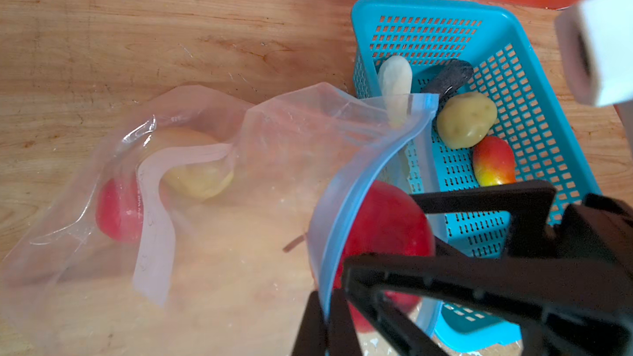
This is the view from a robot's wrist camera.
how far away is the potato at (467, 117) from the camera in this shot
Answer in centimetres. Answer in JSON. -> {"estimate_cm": 40.2}
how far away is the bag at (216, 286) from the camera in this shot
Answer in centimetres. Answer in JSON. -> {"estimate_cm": 30.3}
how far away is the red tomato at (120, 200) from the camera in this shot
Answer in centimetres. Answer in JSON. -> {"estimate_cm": 25.9}
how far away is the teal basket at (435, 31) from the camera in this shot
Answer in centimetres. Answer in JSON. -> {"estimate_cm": 42.0}
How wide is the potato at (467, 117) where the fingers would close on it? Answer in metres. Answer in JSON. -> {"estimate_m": 0.085}
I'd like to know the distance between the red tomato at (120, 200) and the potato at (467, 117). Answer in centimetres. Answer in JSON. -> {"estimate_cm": 40.8}
